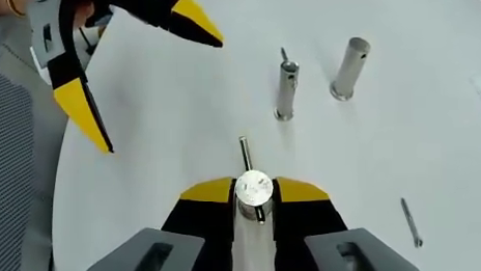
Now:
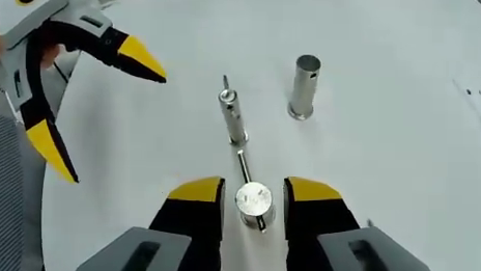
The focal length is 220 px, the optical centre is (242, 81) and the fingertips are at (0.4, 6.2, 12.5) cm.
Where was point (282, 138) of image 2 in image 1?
[325, 116]
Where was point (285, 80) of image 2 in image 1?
[325, 63]
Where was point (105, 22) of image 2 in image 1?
out of view
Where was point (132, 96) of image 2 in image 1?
[164, 68]
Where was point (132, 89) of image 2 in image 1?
[165, 62]
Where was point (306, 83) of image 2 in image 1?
[354, 63]
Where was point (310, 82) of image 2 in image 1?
[359, 62]
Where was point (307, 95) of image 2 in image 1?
[352, 75]
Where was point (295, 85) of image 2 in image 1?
[343, 64]
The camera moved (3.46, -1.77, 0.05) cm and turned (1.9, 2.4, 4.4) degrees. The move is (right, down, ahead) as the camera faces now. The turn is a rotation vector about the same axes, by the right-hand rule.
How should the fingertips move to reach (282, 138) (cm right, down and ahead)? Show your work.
In image 1: (325, 116)
Lens distortion: too large to triangulate
Depth by eye ~ 19.6 cm
Right of the camera ~ 3.7 cm
Down from the camera ~ 5.3 cm
From the fingertips = (right, down, depth) - fingertips = (3.7, 5.3, 19.6) - (0.4, 6.2, 12.5) = (3.3, -0.9, 7.1) cm
Between the fingers? no
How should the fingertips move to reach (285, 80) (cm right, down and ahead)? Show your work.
In image 1: (325, 63)
Lens distortion: too large to triangulate
Depth by eye ~ 24.2 cm
Right of the camera = (x - centre x) * depth / focal length = (285 - 242) * 24.2 / 220 = 4.7 cm
Down from the camera = (y - centre y) * depth / focal length = (80 - 81) * 24.2 / 220 = -0.1 cm
From the fingertips = (right, down, depth) - fingertips = (4.7, -0.1, 24.2) - (0.4, 6.2, 12.5) = (4.3, -6.3, 11.7) cm
Between the fingers? no
